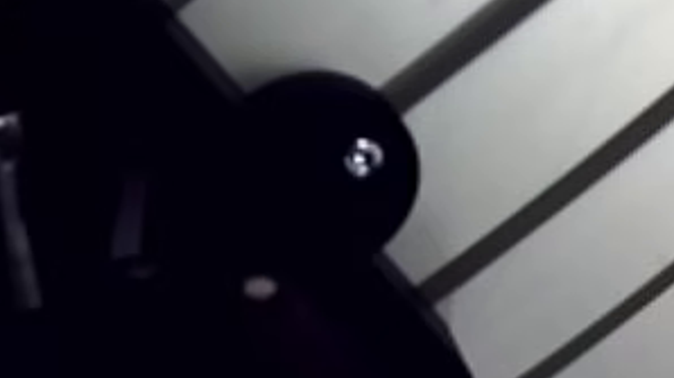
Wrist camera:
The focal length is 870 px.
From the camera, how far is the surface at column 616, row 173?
21.3 centimeters
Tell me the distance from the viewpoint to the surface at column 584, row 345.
24.3 centimeters
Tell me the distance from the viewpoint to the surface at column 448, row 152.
19.8 centimeters
